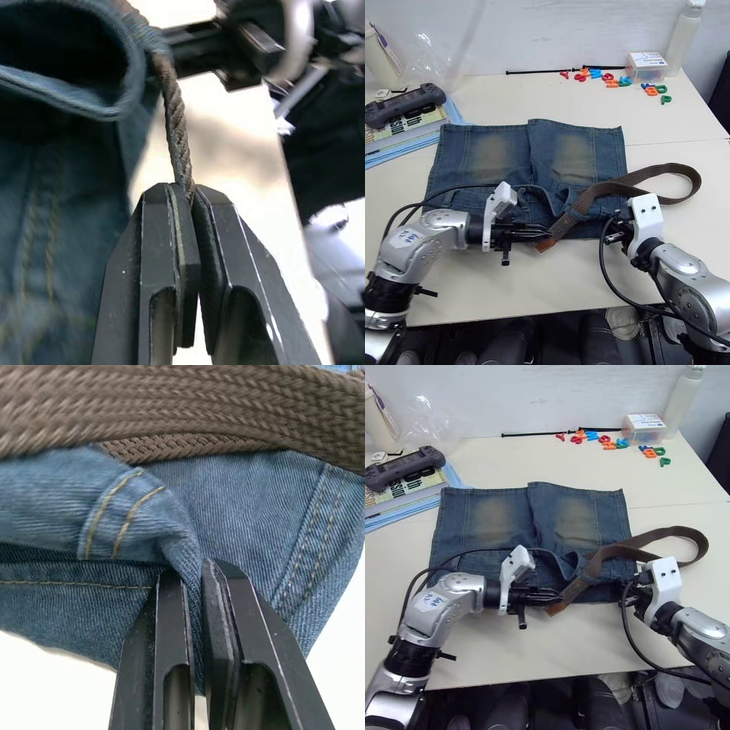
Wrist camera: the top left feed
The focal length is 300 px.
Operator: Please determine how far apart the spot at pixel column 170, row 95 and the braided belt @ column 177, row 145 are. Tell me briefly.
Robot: roughly 15 mm
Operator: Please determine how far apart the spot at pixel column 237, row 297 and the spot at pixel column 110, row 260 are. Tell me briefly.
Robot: roughly 27 mm
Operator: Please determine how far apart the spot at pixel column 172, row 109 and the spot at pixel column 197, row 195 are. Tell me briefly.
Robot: roughly 27 mm
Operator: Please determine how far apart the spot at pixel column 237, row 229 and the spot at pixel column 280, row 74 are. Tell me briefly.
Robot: roughly 151 mm
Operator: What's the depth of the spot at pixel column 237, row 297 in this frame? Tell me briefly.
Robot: I'd say 59 mm.
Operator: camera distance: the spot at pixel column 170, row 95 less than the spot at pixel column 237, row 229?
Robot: No
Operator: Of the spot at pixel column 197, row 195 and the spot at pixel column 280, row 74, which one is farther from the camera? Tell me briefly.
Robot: The spot at pixel column 280, row 74 is farther.
